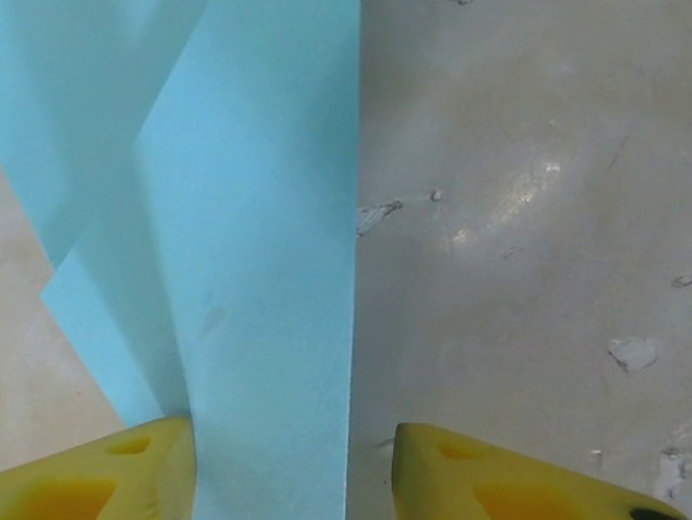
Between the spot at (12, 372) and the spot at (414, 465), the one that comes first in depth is the spot at (414, 465).
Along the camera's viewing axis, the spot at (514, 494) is 0.075 meters out.
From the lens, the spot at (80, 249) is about 0.114 meters away.
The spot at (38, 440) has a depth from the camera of 0.117 meters.
